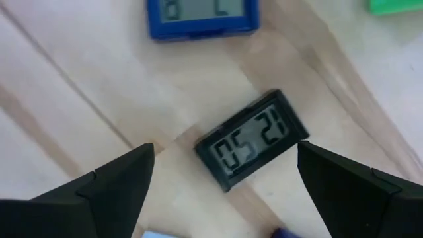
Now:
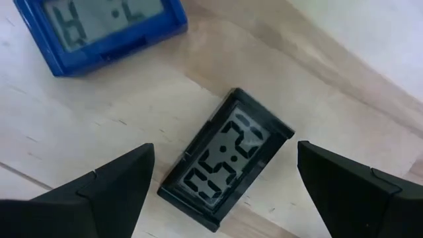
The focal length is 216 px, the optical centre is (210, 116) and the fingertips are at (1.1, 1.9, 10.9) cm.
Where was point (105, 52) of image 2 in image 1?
[189, 32]
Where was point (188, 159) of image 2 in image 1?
[223, 132]
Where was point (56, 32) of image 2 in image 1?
[159, 5]
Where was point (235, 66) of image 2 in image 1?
[279, 72]
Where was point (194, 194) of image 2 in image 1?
[219, 159]
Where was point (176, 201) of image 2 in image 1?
[203, 160]
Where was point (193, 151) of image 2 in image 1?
[228, 127]
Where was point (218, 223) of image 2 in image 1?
[229, 187]
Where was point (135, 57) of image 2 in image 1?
[206, 42]
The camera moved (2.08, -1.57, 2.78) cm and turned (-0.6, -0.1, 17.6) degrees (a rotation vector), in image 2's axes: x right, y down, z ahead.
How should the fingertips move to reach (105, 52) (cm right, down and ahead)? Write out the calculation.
In image 1: (189, 32)
Lens distortion: small
Corrected for the turn = (189, 32) rotated by (0.6, 0.1, -17.6) degrees = (164, 40)
Shift in x = 164 - 105 = 59 px
Pixels from centre = 164 - 210 = -46 px
Depth = (focal length * move right - pixels from centre * move ahead) / shift = (216 * 2.08 - (-46) * 2.78) / 59 = (449.28 - (-127.88)) / 59 = 577.16 / 59 = 9.8 cm
Right of the camera = (x - centre x) * depth / focal length = (105 - 210) * 9.8 / 216 = -4.8 cm
Down from the camera = (y - centre y) * depth / focal length = (52 - 116) * 9.8 / 216 = -2.9 cm
Offset = (right, down, depth) - fingertips = (-4.8, -2.9, 9.8) - (1.1, 1.9, 10.9) = (-5.9, -4.8, -1.1) cm
Between the fingers? no
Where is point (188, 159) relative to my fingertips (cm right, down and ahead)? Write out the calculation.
In image 1: (223, 132)
Lens distortion: small
Corrected for the turn = (223, 132) rotated by (0.6, 0.1, -17.6) degrees = (227, 125)
Shift in x = 227 - 188 = 39 px
Pixels from centre = 227 - 210 = 17 px
Depth = (focal length * move right - pixels from centre * move ahead) / shift = (216 * 2.08 - 17 * 2.78) / 39 = (449.28 - 47.26) / 39 = 402.02 / 39 = 10.3 cm
Right of the camera = (x - centre x) * depth / focal length = (188 - 210) * 10.3 / 216 = -1.0 cm
Down from the camera = (y - centre y) * depth / focal length = (159 - 116) * 10.3 / 216 = 2.1 cm
Offset = (right, down, depth) - fingertips = (-1.0, 2.1, 10.3) - (1.1, 1.9, 10.9) = (-2.1, 0.2, -0.6) cm
Between the fingers? maybe
